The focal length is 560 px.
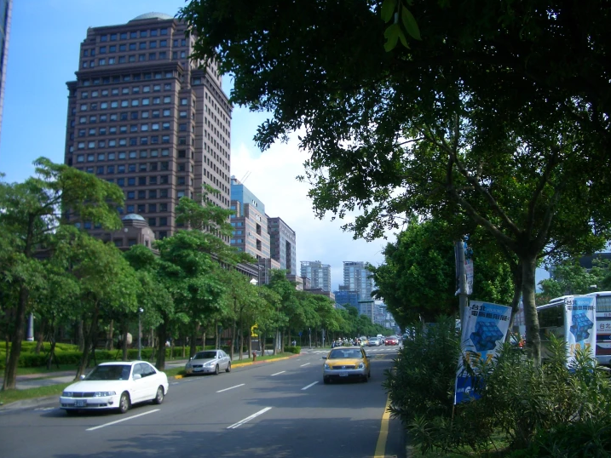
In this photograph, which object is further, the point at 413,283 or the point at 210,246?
the point at 210,246

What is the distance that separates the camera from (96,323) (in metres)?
25.1

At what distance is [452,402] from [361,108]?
14.2 feet

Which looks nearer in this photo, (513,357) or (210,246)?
(513,357)

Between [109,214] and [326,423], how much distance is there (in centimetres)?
1141

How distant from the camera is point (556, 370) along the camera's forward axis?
6.26 metres

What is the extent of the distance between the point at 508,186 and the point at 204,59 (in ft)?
22.3

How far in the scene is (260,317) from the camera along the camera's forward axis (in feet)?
156

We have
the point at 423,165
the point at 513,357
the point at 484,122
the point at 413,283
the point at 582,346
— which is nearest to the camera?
the point at 513,357

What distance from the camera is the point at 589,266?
60.0 meters

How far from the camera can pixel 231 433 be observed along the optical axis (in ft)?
37.3

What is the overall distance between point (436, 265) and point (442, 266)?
27 cm

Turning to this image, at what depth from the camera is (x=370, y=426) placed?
471 inches

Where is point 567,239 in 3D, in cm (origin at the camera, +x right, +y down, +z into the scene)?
(520, 21, 1118)

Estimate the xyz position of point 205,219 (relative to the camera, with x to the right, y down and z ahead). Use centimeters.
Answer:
(-620, -61, 3514)

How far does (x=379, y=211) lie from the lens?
11783mm

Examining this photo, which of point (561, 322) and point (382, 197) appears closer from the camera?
point (382, 197)

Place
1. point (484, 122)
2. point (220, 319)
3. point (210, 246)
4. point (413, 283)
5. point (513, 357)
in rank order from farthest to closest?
point (220, 319), point (210, 246), point (413, 283), point (484, 122), point (513, 357)

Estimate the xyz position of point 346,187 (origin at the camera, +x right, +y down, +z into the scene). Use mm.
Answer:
(652, -660, 9004)

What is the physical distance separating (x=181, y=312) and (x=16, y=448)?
21770 mm

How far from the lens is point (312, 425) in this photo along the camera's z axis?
1230 cm

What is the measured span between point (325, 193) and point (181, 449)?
5.67 meters

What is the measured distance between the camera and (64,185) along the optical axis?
1905 cm
